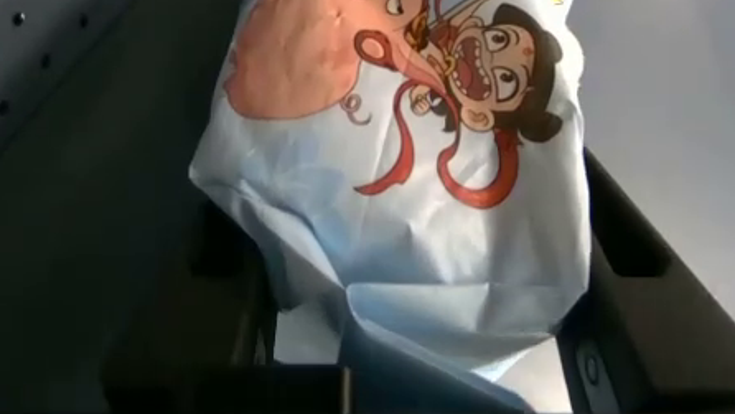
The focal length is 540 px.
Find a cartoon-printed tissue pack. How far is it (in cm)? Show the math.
Location: (389, 165)
Edges: (219, 85), (579, 109)
Size in the image = √((579 - 219)² + (109 - 85)²) = 361 px
True size ≈ 6.0 cm
Depth = focal length × true size / size in the image = 540 × 6.0 / 361 = 9.0 cm
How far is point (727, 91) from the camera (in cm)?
23.9
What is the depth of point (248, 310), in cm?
7.8
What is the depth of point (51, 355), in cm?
18.1
